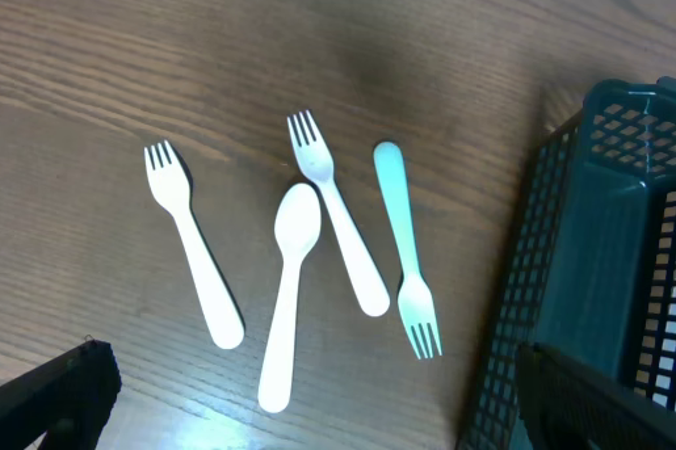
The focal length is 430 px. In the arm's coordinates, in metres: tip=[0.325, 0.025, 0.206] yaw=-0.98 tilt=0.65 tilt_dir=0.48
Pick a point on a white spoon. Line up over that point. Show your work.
White spoon: at (298, 215)
Where the gripper would land: (284, 317)
Gap right in the image ≈ 0.009 m
Gap up in the image ≈ 0.073 m
Image right, in the arm's axes = (cos(yaw), sin(yaw)) = (cos(-0.98), sin(-0.98)) = (0.557, -0.830)
Image up, in the arm's axes = (-sin(yaw), cos(yaw)) = (0.830, 0.557)
Move = gap right × image right + gap up × image up = 0.009 × (0.557, -0.830) + 0.073 × (0.830, 0.557) = (0.066, 0.033) m
Goal = tip + move = (0.325, 0.025) + (0.066, 0.033) = (0.391, 0.058) m
Length of the move = √(0.066² + 0.033²) = 0.074 m
Lined up before moving (within 0.02 m)? 0.074 ≥ 0.02, so no
